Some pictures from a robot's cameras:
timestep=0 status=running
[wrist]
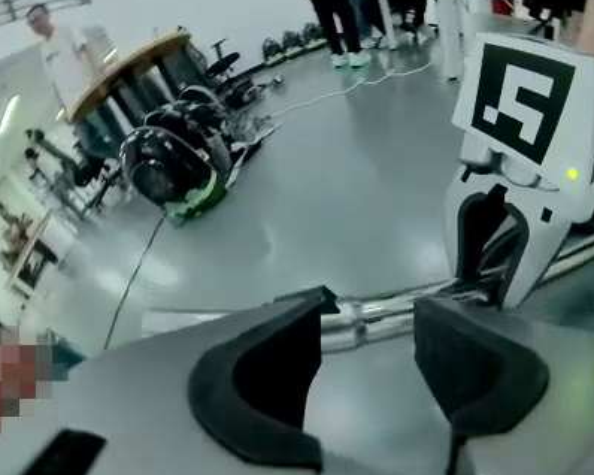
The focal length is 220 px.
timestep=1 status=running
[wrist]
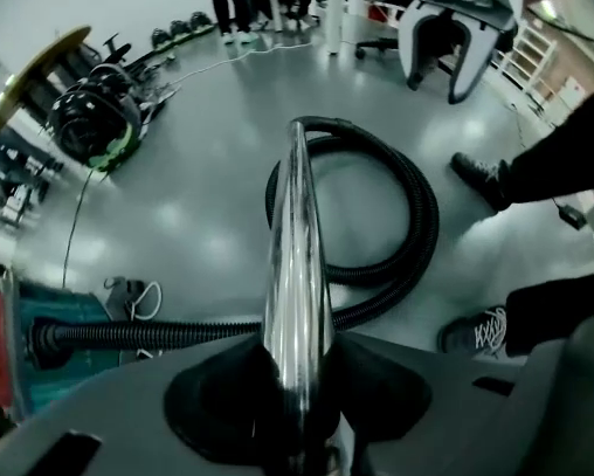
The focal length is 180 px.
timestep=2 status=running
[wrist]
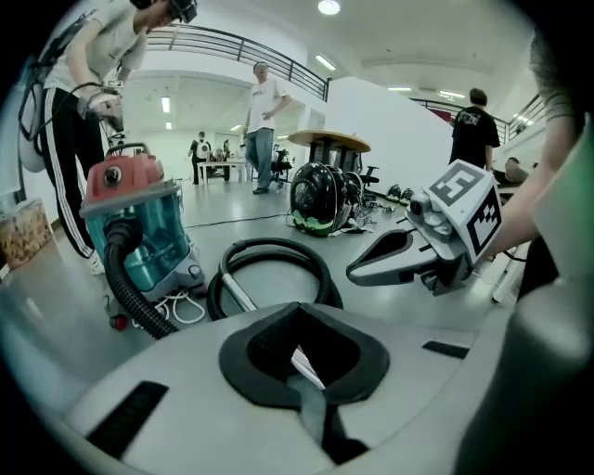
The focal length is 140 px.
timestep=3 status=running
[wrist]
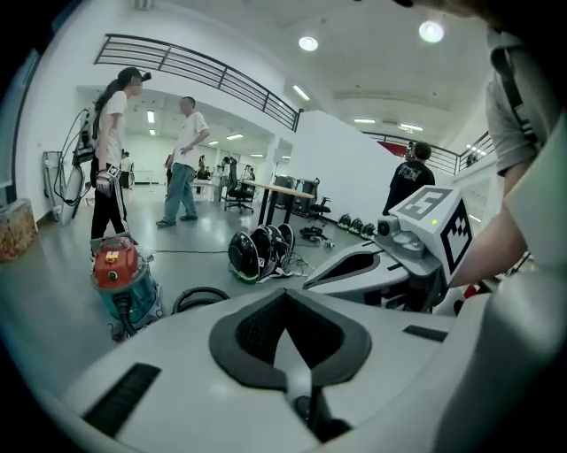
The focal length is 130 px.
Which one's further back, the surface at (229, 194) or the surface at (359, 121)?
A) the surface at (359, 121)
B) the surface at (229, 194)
A

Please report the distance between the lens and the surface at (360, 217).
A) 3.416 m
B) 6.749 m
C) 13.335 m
A

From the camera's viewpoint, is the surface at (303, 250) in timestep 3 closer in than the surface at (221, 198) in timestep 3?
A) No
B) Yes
B

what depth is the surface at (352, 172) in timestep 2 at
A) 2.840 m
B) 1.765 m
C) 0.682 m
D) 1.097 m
D

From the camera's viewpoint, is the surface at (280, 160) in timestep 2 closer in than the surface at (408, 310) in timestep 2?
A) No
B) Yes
A

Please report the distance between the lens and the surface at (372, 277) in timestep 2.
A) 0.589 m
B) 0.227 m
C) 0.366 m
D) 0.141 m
D

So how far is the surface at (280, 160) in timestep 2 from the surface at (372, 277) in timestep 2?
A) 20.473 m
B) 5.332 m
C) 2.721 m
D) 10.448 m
C

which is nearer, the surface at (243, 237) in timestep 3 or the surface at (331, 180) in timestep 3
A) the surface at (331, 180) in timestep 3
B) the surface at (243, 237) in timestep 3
B

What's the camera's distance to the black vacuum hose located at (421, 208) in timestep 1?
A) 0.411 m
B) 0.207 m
A

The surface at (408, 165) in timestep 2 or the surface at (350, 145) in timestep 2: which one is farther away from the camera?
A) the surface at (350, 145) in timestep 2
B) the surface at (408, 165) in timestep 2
B

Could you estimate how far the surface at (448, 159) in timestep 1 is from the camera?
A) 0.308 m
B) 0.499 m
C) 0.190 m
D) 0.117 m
B

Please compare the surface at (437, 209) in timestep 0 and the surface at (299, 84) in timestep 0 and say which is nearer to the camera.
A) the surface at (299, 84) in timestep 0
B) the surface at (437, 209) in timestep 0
B

